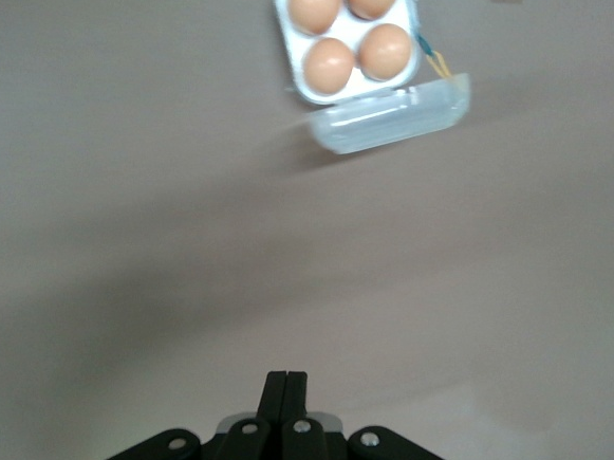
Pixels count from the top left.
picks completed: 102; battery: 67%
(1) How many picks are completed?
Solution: 102 picks are completed.
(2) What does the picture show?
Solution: A black gripper points across a plain greyish surface toward an open clear plastic carton of brown eggs, partly cut off at the top.
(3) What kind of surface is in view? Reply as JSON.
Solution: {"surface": "plain, smooth, greyish"}
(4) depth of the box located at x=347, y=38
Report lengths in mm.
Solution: 320 millimeters
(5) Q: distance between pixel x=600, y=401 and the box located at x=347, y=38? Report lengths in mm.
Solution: 533 millimeters
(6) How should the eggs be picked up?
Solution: Gently, with a light grip.
